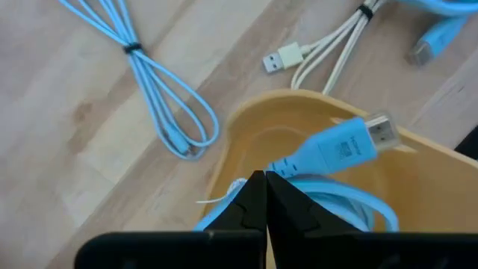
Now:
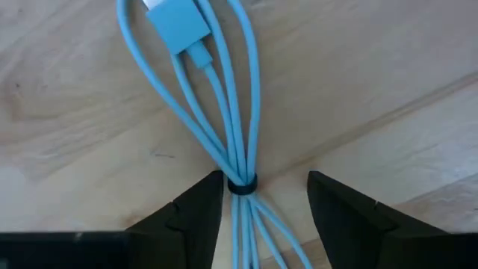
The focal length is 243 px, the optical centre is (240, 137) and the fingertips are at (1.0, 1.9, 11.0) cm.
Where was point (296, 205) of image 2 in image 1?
[177, 61]
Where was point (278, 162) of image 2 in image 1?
[152, 35]
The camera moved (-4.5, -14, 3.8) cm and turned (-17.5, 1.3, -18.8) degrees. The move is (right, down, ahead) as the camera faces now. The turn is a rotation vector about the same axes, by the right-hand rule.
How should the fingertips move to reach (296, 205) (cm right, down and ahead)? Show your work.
Same point in image 1: (177, 61)
Lens distortion: small
Without the rotation = (177, 61) rotated by (17.5, -1.3, 18.8) degrees = (206, -54)
Shift in y = -54 - 205 = -259 px
Pixels from centre = -54 - 137 = -191 px
Depth = (focal length × move down - pixels from centre × move ahead) / shift = (243 × (-14) - (-191) × 3.8) / (-259) = (-3402 - (-725.8)) / (-259) = -2676.2 / (-259) = 10.3 cm
Right of the camera = (x - centre x) × depth / focal length = (296 - 240) × 10.3 / 243 = 2.4 cm
Down from the camera = (y - centre y) × depth / focal length = (205 - 137) × 10.3 / 243 = 2.9 cm
From the fingertips = (right, down, depth) - fingertips = (2.4, 2.9, 10.3) - (1.0, 1.9, 11.0) = (1.4, 1.0, -0.7) cm
Between the fingers? yes
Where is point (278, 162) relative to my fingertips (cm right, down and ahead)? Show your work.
Same point in image 1: (152, 35)
Lens distortion: small
Without the rotation = (152, 35) rotated by (17.5, -1.3, 18.8) degrees = (185, -102)
Shift in y = -102 - 162 = -264 px
Pixels from centre = -102 - 137 = -239 px
Depth = (focal length × move down - pixels from centre × move ahead) / shift = (243 × (-14) - (-239) × 3.8) / (-264) = (-3402 - (-908.2)) / (-264) = -2493.8 / (-264) = 9.4 cm
Right of the camera = (x - centre x) × depth / focal length = (278 - 240) × 9.4 / 243 = 1.5 cm
Down from the camera = (y - centre y) × depth / focal length = (162 - 137) × 9.4 / 243 = 1.0 cm
From the fingertips = (right, down, depth) - fingertips = (1.5, 1.0, 9.4) - (1.0, 1.9, 11.0) = (0.5, -0.9, -1.6) cm
Between the fingers? maybe
